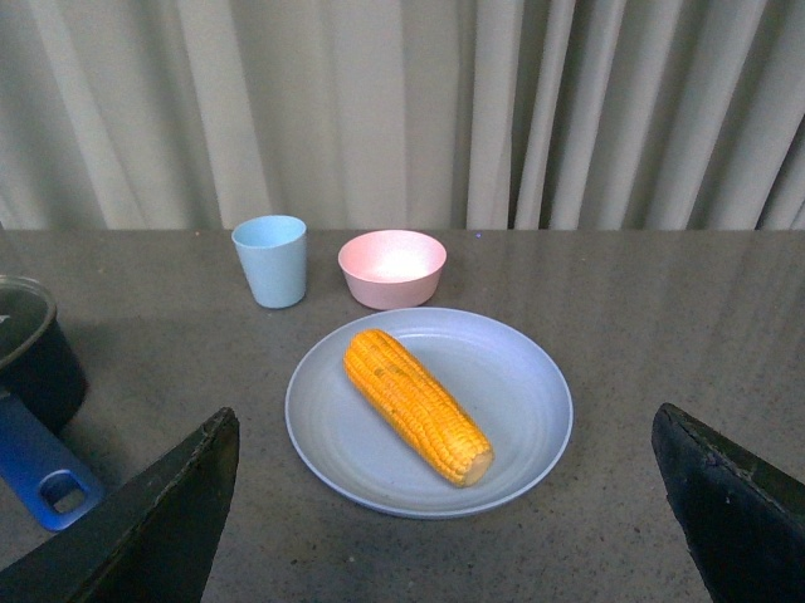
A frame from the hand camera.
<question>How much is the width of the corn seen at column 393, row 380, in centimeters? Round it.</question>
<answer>5 centimeters.</answer>
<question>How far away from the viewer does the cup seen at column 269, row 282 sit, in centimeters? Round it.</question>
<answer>52 centimeters.</answer>
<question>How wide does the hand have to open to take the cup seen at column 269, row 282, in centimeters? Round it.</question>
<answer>7 centimeters.</answer>
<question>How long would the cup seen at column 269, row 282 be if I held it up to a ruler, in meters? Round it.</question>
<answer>0.10 meters.</answer>
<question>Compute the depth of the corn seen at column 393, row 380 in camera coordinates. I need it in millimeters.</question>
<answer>385 millimeters.</answer>
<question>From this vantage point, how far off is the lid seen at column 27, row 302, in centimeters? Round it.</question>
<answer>44 centimeters.</answer>
